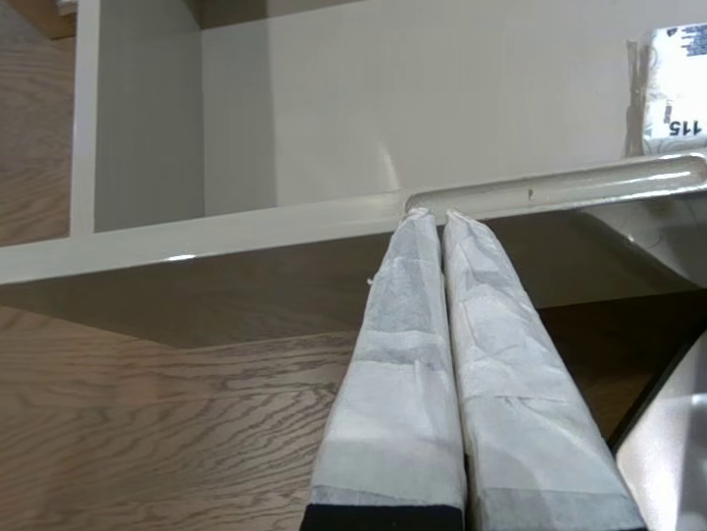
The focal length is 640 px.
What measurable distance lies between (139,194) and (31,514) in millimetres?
716

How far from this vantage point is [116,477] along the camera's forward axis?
926mm

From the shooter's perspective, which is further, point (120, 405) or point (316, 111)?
point (120, 405)

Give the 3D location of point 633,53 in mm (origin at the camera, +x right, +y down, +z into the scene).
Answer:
(221, -167, 493)

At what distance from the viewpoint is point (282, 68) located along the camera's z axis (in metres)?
0.559

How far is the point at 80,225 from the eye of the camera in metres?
0.398

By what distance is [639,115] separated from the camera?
18.60 inches

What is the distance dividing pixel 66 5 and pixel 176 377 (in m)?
0.640

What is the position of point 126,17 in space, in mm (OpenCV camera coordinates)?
(-162, -178, 465)

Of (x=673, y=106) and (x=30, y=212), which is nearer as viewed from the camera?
(x=673, y=106)

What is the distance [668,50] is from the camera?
1.494ft

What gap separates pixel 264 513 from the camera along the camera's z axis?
2.849 ft

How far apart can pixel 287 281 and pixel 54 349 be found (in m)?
0.780

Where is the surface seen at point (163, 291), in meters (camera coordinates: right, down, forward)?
(-0.104, 0.014, 0.355)

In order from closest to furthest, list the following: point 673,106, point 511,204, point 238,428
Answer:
point 511,204, point 673,106, point 238,428

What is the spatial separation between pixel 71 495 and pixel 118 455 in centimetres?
9.0

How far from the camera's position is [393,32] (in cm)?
54.4

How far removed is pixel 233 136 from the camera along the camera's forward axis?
1.818 feet

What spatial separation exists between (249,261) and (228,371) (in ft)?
2.126

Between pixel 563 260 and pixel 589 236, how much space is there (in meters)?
0.040

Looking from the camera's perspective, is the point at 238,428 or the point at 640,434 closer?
the point at 640,434

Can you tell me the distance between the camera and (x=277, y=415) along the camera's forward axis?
0.897 meters

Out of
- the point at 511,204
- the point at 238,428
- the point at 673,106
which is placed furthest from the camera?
the point at 238,428
